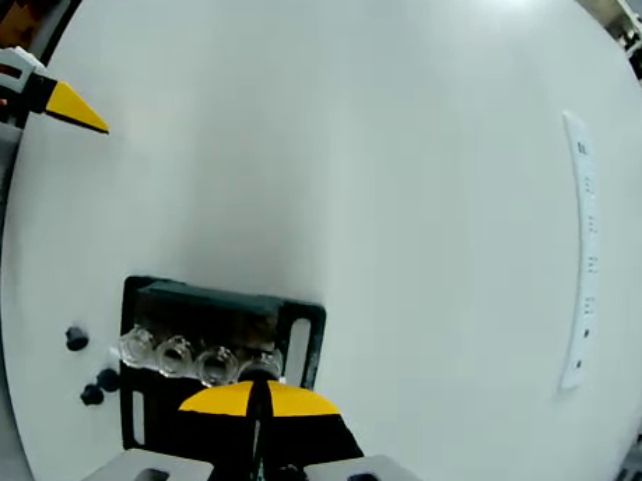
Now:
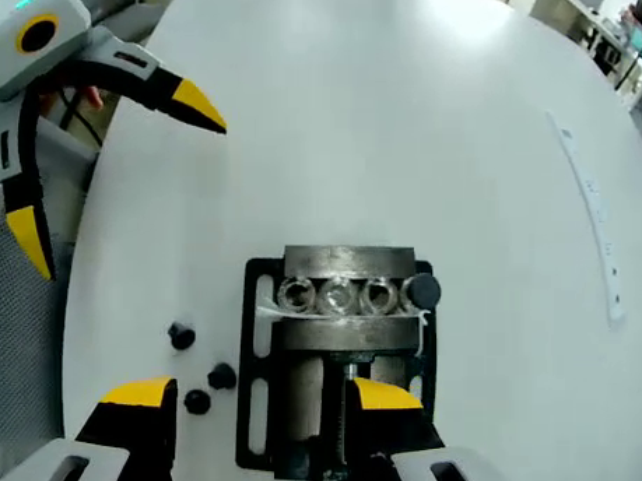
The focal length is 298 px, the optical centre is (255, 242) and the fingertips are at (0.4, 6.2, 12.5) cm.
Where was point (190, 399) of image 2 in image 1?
[87, 392]
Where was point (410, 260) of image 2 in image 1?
[268, 330]
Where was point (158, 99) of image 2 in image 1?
[37, 107]
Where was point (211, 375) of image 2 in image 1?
[99, 377]
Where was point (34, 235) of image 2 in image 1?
out of view
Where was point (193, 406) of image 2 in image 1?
[89, 398]
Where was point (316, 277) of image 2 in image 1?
[158, 332]
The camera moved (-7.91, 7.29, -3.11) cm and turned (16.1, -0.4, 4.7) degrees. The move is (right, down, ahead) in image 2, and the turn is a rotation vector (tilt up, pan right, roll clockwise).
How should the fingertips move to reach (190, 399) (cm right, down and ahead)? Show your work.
Match in image 1: (87, 392)
Lens distortion: too large to triangulate
Depth: about 17.9 cm
Right of the camera: about -4.4 cm
Down from the camera: about 10.7 cm
From the fingertips = (right, down, depth) - fingertips = (-4.4, 10.7, 17.9) - (0.4, 6.2, 12.5) = (-4.8, 4.5, 5.4) cm
Between the fingers? no
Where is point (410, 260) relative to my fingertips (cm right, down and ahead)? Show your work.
Match in image 1: (268, 330)
Lens distortion: noticeable, but triangulation still works here
Corrected for the turn = (268, 330) rotated by (-16.1, 0.4, -4.7) degrees = (284, 430)
Disparity in y = 430 - 260 = 170 px
Pixels from centre = 430 - 242 = 188 px
Depth = (focal length * move down - pixels from centre * move ahead) / disparity = (298 * 7.29 - 188 * (-3.11)) / 170 = (2172.42 - (-584.68)) / 170 = 2757.1 / 170 = 16.2 cm
Right of the camera: about 9.4 cm
Down from the camera: about 1.1 cm
From the fingertips = (right, down, depth) - fingertips = (9.4, 1.1, 16.2) - (0.4, 6.2, 12.5) = (9.0, -5.1, 3.7) cm
Between the fingers? no
